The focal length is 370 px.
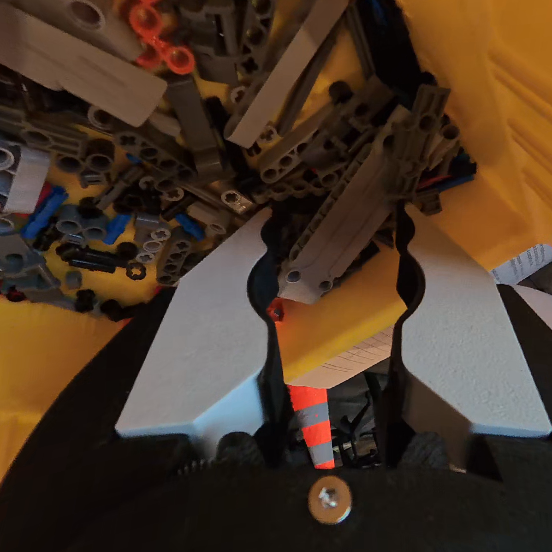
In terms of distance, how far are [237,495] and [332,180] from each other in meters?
0.113

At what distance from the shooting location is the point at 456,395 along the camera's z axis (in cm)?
6.4

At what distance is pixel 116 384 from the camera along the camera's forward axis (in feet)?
0.259

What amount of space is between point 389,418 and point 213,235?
0.482ft

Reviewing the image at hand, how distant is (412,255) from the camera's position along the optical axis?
0.320 feet

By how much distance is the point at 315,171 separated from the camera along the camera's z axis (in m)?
0.146

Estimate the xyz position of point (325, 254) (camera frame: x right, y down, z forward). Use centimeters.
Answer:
(2.2, -1.0, 14.9)

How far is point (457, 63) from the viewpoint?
87mm

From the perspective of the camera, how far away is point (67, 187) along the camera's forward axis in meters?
0.139

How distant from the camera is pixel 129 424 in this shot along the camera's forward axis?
0.072 m

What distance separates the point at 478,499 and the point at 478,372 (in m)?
0.025

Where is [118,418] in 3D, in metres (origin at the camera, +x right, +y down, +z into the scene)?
(-0.026, 0.024, 0.073)

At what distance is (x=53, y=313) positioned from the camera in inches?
7.33

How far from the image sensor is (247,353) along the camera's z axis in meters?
0.080

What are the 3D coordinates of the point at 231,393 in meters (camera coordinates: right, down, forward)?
(-0.007, 0.020, 0.072)

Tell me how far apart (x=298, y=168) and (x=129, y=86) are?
70 mm

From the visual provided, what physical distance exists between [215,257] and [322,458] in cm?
137.7
